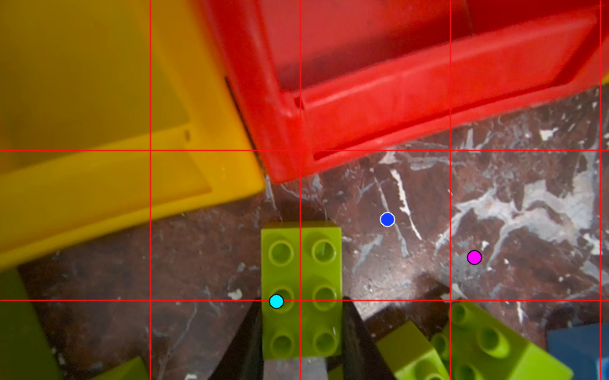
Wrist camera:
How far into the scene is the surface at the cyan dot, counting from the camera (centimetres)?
about 8.2 centimetres
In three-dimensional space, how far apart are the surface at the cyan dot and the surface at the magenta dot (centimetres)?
about 9.9 centimetres
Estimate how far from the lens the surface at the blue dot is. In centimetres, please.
about 10.5 centimetres
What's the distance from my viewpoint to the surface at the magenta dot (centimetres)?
about 10.7 centimetres
